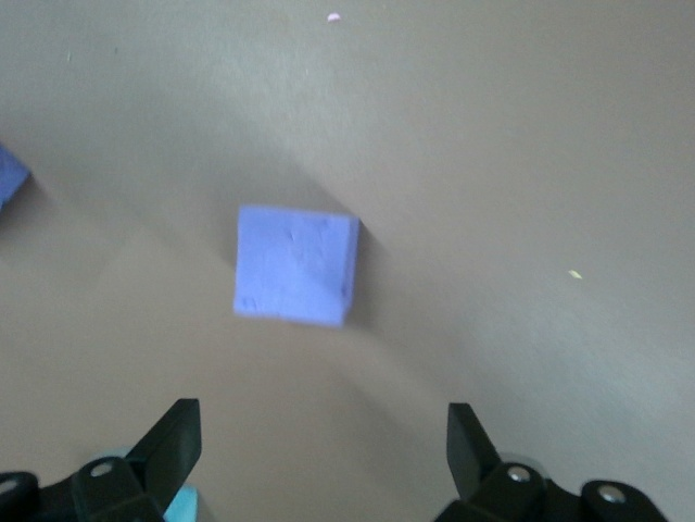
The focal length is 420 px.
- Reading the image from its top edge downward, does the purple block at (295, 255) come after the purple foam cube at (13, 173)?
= yes
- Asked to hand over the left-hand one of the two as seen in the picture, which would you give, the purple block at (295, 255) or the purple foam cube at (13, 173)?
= the purple foam cube
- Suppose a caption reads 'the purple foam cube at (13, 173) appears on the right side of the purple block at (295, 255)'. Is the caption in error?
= yes
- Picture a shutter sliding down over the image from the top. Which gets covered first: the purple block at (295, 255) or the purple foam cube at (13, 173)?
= the purple foam cube
